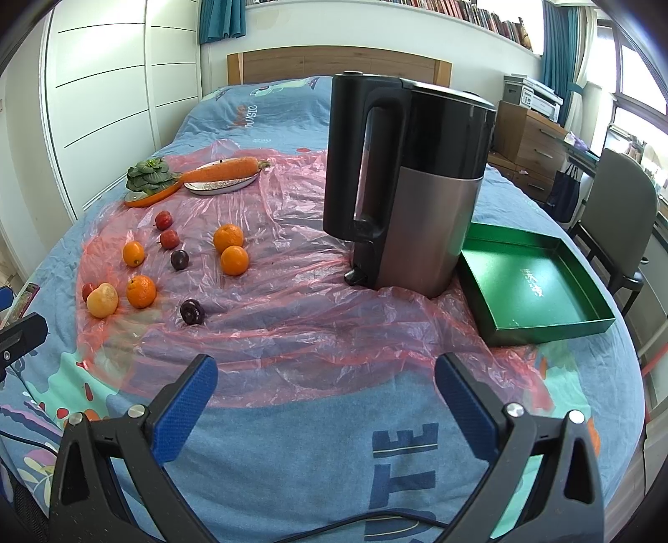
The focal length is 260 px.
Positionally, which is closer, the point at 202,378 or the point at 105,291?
the point at 202,378

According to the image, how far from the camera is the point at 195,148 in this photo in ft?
2.585

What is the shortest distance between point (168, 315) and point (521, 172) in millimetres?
1999

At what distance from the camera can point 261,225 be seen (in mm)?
385

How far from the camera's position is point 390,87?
5.77 inches

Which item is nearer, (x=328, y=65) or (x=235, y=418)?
(x=235, y=418)

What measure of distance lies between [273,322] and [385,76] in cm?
24.9

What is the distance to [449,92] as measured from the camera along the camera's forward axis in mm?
146

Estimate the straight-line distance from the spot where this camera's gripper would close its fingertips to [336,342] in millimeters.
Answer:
118

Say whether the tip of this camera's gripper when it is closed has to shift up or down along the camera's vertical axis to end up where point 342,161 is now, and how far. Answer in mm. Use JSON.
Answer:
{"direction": "up", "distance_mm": 127}

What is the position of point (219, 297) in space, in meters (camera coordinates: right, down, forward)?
(-0.127, 0.020, 0.287)

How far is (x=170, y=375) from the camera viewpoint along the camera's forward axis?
0.210 metres

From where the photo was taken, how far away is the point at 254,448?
172 mm

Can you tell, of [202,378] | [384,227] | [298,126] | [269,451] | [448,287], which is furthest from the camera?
[298,126]

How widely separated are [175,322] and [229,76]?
6.363 feet

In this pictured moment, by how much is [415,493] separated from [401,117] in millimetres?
310

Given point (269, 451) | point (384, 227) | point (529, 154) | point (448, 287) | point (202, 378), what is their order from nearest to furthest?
point (202, 378)
point (269, 451)
point (384, 227)
point (448, 287)
point (529, 154)

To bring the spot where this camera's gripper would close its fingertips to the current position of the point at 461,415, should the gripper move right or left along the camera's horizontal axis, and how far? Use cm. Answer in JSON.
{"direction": "right", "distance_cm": 5.0}

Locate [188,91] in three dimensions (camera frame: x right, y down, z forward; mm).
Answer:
(-992, -1368, 1282)

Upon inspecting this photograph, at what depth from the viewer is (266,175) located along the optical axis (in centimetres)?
51.9

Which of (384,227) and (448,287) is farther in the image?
(448,287)

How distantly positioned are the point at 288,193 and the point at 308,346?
0.310 metres

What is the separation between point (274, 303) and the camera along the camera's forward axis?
27.6cm

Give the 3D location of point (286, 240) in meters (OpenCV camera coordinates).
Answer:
(-0.056, -0.057, 0.360)

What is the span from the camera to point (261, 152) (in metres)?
0.613

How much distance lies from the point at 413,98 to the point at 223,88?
5.272 feet

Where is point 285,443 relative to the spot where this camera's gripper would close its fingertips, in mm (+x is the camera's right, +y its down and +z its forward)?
(-34, 97, 49)
